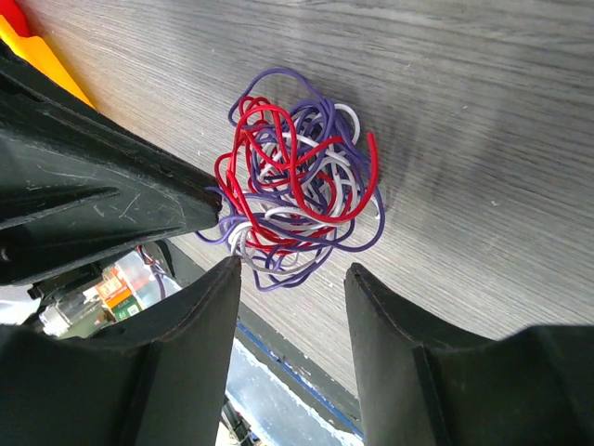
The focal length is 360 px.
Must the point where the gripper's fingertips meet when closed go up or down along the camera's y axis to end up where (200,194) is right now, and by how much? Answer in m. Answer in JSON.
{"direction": "up", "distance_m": 0.028}

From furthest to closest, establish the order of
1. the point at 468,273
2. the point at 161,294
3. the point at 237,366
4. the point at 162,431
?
the point at 161,294
the point at 237,366
the point at 468,273
the point at 162,431

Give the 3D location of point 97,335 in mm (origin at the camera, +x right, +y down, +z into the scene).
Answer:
(-39, 22, 70)

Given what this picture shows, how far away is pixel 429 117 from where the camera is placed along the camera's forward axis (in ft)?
0.39

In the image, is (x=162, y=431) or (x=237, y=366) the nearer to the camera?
(x=162, y=431)

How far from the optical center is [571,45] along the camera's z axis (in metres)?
0.09

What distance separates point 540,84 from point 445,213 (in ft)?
0.18

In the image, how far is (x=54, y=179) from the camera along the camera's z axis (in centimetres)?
11.4

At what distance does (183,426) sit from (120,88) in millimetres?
279

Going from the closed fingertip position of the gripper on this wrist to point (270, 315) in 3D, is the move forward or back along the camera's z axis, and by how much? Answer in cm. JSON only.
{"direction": "forward", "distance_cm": 18.1}

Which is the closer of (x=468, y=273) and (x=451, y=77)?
(x=451, y=77)

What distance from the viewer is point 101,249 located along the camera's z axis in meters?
0.13

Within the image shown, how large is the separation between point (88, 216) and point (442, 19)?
12.8 cm

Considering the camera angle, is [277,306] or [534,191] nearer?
[534,191]

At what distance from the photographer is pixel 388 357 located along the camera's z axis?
0.08 metres

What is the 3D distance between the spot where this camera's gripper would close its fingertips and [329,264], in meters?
0.07

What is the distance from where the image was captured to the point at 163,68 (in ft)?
0.72

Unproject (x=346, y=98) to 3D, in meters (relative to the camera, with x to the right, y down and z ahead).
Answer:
(0.018, -0.047, 0.138)

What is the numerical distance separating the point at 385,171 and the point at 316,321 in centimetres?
15.7

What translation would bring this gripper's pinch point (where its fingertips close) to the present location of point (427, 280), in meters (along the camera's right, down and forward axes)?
(0.061, 0.008, 0.013)

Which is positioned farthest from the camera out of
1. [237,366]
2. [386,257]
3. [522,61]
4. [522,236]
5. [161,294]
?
[161,294]

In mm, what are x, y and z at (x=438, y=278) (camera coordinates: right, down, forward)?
(61, 24, 157)

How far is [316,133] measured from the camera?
149mm

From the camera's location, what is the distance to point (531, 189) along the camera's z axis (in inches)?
4.29

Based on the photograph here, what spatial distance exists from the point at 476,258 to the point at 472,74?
0.223ft

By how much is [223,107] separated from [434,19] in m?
0.13

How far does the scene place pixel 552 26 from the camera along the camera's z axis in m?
0.09
